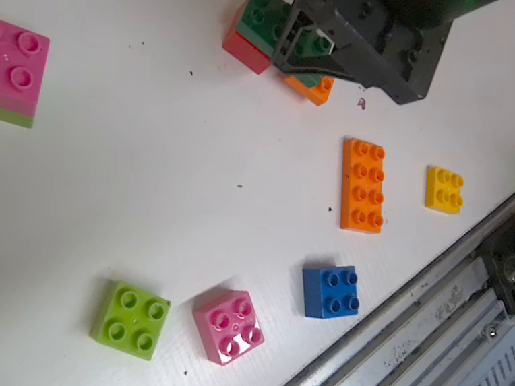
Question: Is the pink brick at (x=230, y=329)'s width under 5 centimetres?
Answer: yes

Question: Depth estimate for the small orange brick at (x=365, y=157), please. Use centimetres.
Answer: 33.5

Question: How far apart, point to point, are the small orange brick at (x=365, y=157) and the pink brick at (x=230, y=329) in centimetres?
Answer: 16.1

